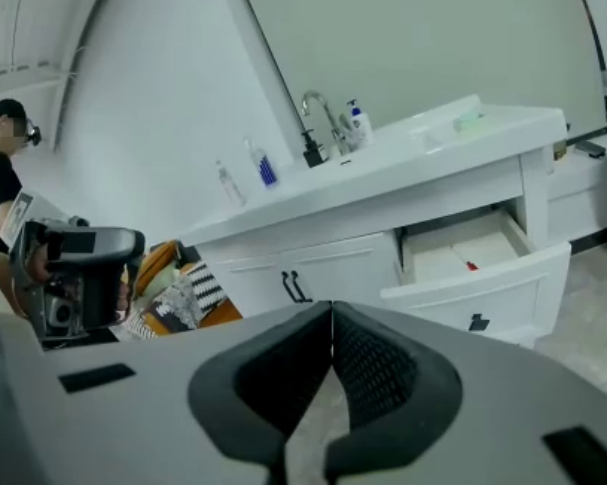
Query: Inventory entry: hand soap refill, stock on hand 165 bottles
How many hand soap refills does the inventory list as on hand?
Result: The inventory lists 165 bottles on hand.
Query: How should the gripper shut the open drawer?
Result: Push its front panel gently inward, keeping it straight.
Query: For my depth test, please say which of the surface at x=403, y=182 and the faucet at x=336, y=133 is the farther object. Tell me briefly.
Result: The faucet at x=336, y=133 is the farther one.
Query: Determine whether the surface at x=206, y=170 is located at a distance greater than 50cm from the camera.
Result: Yes.
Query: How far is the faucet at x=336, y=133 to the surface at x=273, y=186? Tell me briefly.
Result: I get 34.4cm.
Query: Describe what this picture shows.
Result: A tilted wrist-camera view of a white bathroom vanity with a faucet, bottles and an open drawer, with black gripper fingers in front and a person holding a handheld device at the left.
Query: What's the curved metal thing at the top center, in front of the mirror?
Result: It's a chrome faucet with a gooseneck spout.
